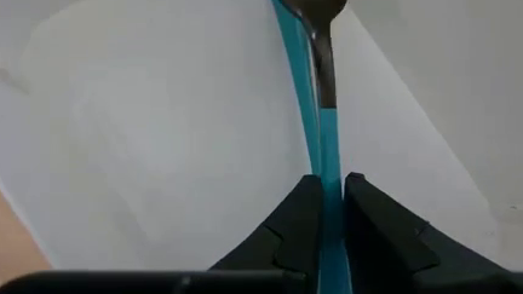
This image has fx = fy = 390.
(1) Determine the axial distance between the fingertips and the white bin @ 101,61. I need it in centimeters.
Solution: 4.3
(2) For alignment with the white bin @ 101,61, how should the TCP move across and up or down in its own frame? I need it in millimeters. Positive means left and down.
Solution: 82, -27
